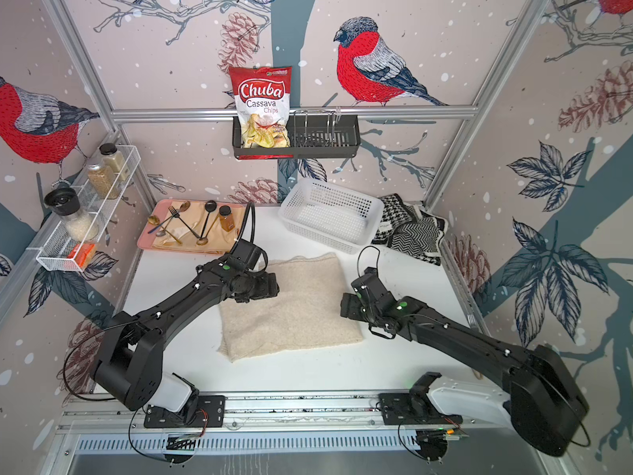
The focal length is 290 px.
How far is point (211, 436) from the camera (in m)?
0.720
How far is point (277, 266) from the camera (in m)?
1.014
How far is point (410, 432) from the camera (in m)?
0.719
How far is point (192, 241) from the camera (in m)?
1.103
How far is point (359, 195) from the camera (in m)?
1.134
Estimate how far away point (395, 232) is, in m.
1.077
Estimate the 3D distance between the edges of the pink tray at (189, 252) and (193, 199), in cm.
24.7
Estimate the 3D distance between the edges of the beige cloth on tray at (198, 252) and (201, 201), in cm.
23.9
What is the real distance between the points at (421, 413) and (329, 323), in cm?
31.1
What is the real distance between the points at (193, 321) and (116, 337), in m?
0.138
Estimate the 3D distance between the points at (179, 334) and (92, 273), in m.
0.542
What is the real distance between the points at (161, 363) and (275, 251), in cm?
66.9
